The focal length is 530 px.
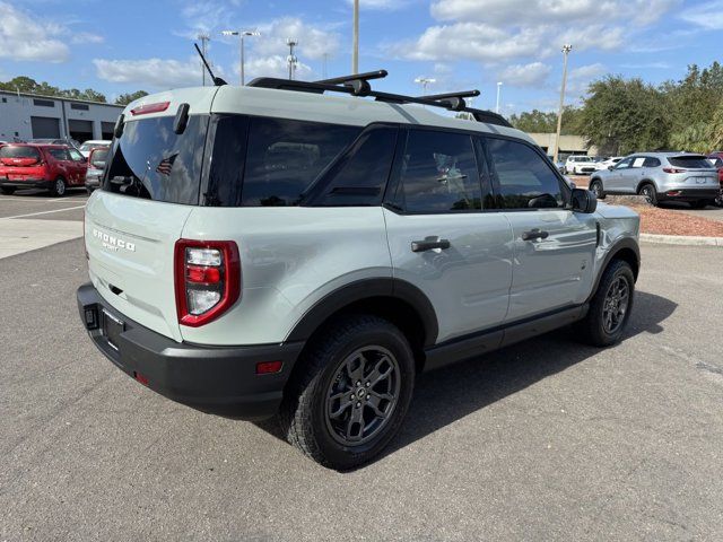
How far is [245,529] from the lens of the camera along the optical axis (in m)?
2.40

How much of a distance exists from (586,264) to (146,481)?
346 cm

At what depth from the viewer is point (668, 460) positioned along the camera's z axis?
303 cm

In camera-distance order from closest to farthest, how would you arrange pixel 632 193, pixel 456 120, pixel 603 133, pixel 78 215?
pixel 456 120, pixel 78 215, pixel 632 193, pixel 603 133

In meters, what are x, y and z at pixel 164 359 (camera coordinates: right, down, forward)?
(-0.88, 0.40, 2.39)

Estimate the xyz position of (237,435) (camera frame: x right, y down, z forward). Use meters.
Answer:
(-0.73, 0.97, 3.17)

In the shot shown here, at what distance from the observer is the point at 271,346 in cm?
244

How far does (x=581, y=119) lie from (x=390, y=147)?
58966 mm

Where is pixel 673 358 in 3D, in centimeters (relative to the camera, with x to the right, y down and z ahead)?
(268, 75, 457)

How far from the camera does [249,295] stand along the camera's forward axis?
7.66 feet

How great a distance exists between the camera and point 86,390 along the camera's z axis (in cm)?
366

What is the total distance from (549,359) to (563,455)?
155 cm

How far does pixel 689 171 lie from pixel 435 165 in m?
15.9

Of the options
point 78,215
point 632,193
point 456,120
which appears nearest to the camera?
point 456,120

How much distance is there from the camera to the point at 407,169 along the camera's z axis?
3.03 m

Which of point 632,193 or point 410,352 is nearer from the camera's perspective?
point 410,352

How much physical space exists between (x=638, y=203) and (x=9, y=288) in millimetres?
14707

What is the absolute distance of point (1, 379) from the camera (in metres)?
3.77

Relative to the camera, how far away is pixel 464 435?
3.24 m

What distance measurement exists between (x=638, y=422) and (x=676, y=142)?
4785 centimetres

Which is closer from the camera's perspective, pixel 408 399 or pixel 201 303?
pixel 201 303

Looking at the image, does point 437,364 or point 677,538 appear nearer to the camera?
point 677,538

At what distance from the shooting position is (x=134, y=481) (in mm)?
2701
